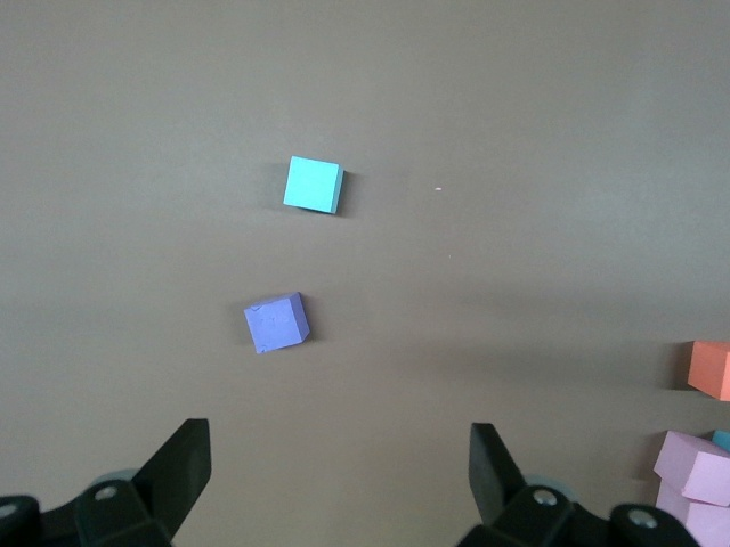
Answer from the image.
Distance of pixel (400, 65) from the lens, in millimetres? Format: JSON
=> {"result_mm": 572}
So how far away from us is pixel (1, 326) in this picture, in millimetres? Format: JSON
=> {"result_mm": 642}
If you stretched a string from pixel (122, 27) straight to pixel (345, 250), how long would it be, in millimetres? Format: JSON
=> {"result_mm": 419}
